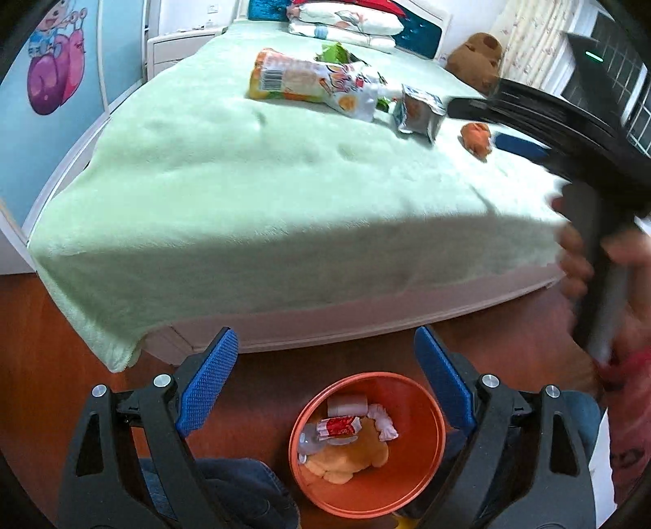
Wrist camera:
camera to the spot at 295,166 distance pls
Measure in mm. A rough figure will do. 200
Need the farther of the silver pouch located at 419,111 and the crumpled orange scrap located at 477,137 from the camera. crumpled orange scrap
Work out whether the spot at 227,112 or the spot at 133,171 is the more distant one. spot at 227,112
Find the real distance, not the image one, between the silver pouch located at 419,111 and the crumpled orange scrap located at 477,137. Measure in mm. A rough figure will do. 117
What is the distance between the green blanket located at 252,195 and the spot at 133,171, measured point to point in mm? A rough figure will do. 126
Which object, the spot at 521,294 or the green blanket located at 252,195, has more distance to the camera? spot at 521,294
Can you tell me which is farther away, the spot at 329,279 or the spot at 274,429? spot at 274,429
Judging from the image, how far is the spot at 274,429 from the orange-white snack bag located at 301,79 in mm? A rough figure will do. 637
